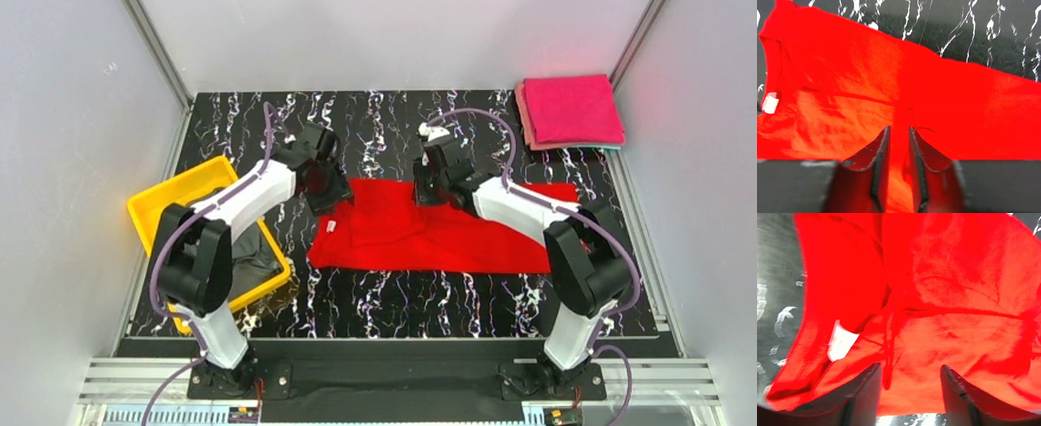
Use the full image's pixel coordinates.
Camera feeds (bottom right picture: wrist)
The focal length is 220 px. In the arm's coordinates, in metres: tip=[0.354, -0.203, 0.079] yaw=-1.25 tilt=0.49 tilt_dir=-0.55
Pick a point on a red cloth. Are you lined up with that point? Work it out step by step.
Red cloth: at (968, 307)
Where the gripper would land: (887, 332)
Gap right in the image ≈ 0.079 m
Gap up in the image ≈ 0.016 m
Image right, in the arm's axes = (cos(yaw), sin(yaw)) = (cos(-1.25), sin(-1.25)) = (0.315, -0.949)
Image up, in the arm's axes = (-sin(yaw), cos(yaw)) = (0.949, 0.315)
Move = gap right × image right + gap up × image up = 0.079 × (0.315, -0.949) + 0.016 × (0.949, 0.315) = (0.040, -0.070) m
Goal = tip + move = (0.354, -0.203) + (0.040, -0.070) = (0.394, -0.273) m
Distance to move = √(0.040² + (-0.070)²) = 0.081 m
Lined up (within 0.02 m)? 0.081 ≥ 0.02, so no
